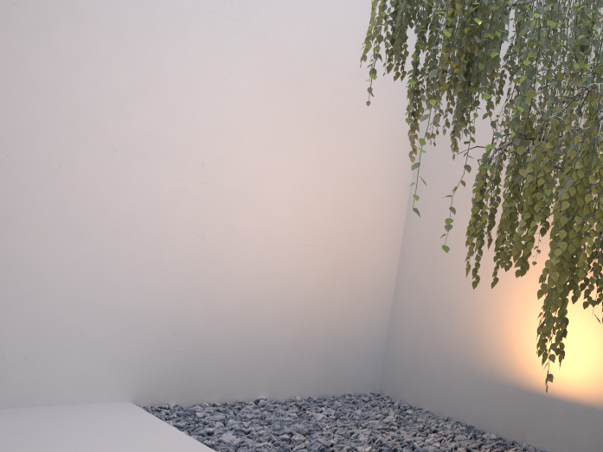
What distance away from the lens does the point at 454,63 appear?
2316 mm

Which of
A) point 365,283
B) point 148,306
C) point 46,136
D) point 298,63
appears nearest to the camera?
point 46,136

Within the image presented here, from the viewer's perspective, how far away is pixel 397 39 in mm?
2363

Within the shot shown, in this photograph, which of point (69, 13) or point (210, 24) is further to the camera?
point (210, 24)

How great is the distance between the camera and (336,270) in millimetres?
4604

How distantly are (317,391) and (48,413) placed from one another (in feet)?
4.66

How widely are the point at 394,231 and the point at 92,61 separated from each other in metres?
1.91

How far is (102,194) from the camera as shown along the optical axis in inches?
156

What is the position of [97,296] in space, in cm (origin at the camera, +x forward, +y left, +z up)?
(398, 90, -34)

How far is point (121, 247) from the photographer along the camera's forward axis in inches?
158

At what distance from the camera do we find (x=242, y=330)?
4340 millimetres

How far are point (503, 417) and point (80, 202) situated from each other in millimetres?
2328

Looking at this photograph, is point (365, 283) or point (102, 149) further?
point (365, 283)

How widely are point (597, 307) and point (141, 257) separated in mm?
2268

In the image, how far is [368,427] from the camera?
391cm

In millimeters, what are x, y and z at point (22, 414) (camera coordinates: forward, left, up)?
(3742, 1115, -819)

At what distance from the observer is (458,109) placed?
2570mm

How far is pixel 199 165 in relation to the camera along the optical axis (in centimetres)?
417

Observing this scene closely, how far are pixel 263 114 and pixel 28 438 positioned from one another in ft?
6.24

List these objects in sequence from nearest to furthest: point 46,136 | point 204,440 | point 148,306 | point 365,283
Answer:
point 204,440
point 46,136
point 148,306
point 365,283

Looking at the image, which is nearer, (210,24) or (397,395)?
(210,24)

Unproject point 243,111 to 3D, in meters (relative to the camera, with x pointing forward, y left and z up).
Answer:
(4.26, 0.29, 0.61)

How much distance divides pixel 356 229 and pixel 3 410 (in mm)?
1924
